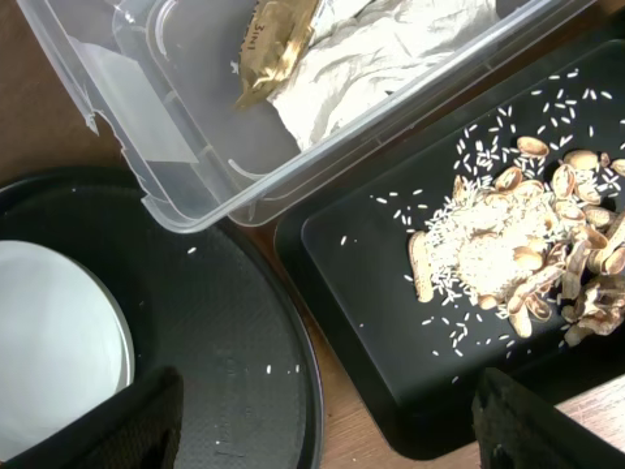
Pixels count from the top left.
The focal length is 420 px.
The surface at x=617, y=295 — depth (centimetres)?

The surface at x=617, y=295 sits about 25 centimetres away.

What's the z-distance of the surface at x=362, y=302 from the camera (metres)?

The depth is 0.30 metres.

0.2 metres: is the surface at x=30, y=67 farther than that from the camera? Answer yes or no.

Yes.

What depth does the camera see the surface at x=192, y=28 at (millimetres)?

306 millimetres.

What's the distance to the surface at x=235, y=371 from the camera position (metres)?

Its depth is about 0.33 metres.

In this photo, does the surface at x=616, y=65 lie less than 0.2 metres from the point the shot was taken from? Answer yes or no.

No.

